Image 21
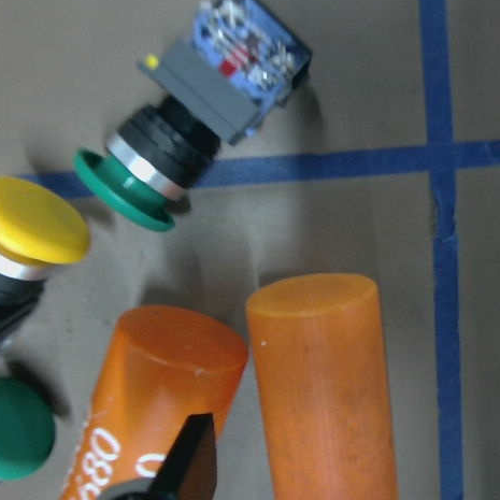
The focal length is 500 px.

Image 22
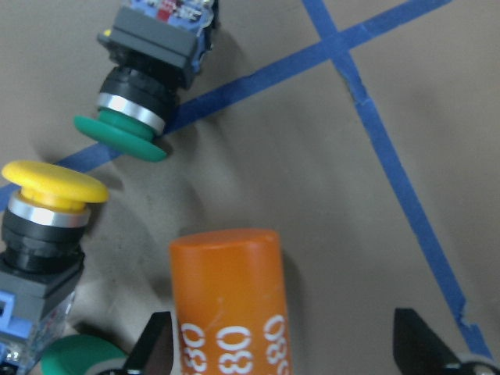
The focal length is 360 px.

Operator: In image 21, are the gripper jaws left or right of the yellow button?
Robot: right
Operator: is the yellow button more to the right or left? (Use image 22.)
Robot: left
